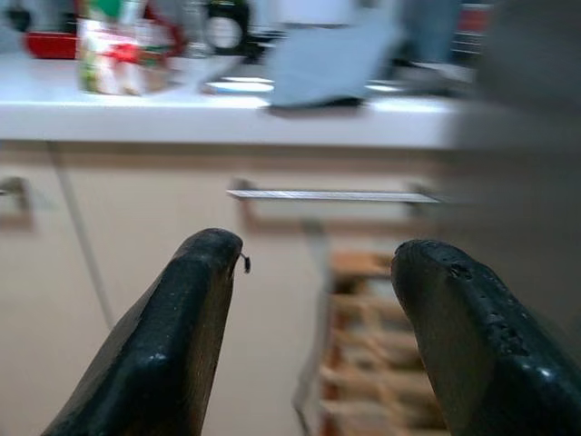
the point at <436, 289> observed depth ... 3.1 in
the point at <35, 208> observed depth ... 16.7 in
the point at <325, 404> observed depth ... 20.9 in
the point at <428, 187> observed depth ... 15.1 in
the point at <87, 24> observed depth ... 14.1 in
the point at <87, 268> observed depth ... 18.1 in
